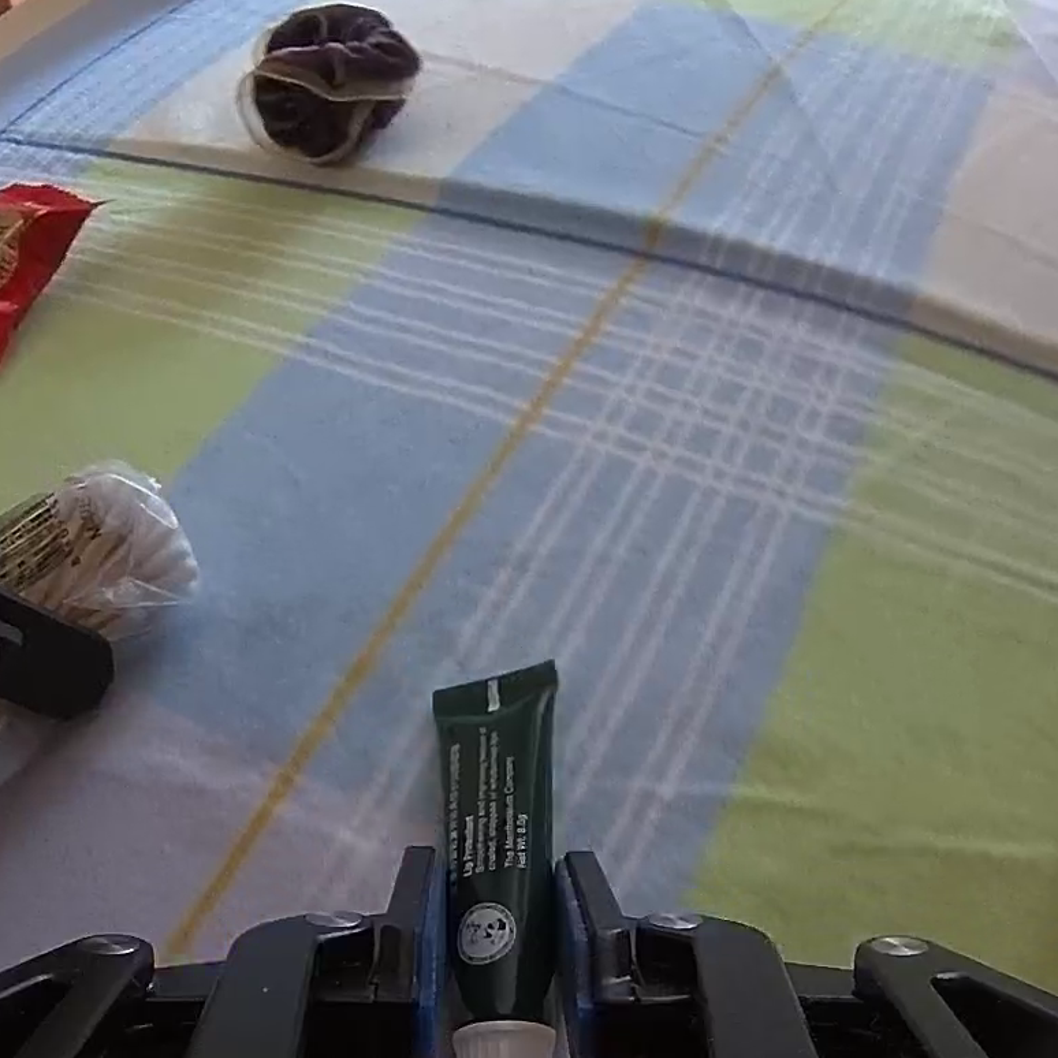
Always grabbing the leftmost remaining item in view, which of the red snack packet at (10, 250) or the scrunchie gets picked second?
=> the scrunchie
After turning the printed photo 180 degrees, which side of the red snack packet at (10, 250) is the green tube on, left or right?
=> left
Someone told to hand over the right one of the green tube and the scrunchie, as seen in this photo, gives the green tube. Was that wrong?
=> no
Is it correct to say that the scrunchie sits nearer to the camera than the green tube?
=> no
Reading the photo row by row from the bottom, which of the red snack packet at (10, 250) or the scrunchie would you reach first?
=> the red snack packet
